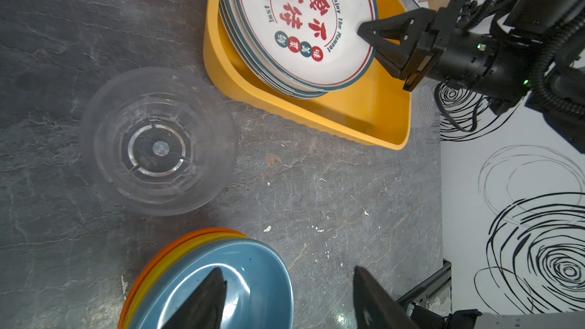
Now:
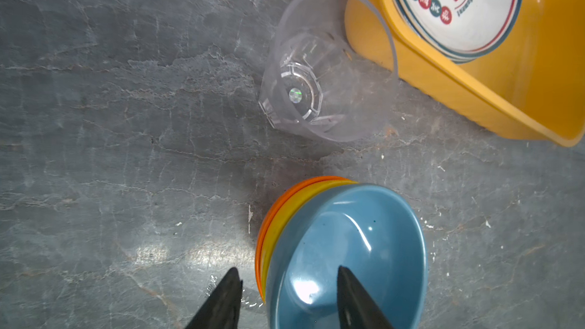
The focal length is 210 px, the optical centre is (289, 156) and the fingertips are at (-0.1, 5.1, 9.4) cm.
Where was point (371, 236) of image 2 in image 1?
[245, 276]
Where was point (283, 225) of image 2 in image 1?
[138, 307]
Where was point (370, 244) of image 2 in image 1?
[246, 284]
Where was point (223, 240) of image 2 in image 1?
[90, 326]
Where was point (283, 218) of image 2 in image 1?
[140, 298]
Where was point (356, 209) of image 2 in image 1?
[227, 257]
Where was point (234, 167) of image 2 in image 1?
[93, 240]
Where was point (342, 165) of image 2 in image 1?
[228, 203]
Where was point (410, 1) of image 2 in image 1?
[276, 50]
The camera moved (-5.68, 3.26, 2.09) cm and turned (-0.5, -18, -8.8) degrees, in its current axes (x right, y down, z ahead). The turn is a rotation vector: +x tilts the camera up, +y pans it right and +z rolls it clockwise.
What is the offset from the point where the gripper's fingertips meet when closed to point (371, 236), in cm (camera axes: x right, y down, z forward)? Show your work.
Same point in image 1: (245, 276)
Lens distortion: small
With the camera's turn undone = (245, 276) rotated by (0.5, 18, 8.8) degrees = (294, 267)
Disparity in x = 294 - 371 = -77 px
Pixels from centre = 294 - 289 = 5 px
Depth = (focal length * move right - pixels from centre * move ahead) / disparity = (210 * (-5.68) - 5 * 2.09) / (-77) = (-1192.8 - 10.45) / (-77) = -1203.25 / (-77) = 15.6 cm
Right of the camera: about 6.1 cm
Down from the camera: about 5.5 cm
From the fingertips = (right, down, depth) - fingertips = (6.1, 5.5, 15.6) - (-0.1, 5.1, 9.4) = (6.2, 0.4, 6.2) cm
Would closing now pinch that exact spot? no
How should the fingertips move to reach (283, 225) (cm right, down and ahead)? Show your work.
Same point in image 1: (138, 307)
Lens distortion: small
With the camera's turn undone = (138, 307) rotated by (0.5, 18, 8.8) degrees = (206, 264)
Disparity in x = 206 - 283 = -77 px
Pixels from centre = 206 - 289 = -83 px
Depth = (focal length * move right - pixels from centre * move ahead) / disparity = (210 * (-5.68) - (-83) * 2.09) / (-77) = (-1192.8 - (-173.47)) / (-77) = -1019.33 / (-77) = 13.2 cm
Right of the camera: about -0.4 cm
Down from the camera: about 4.0 cm
From the fingertips = (right, down, depth) - fingertips = (-0.4, 4.0, 13.2) - (-0.1, 5.1, 9.4) = (-0.3, -1.1, 3.8) cm
Would closing now pinch that exact spot? no
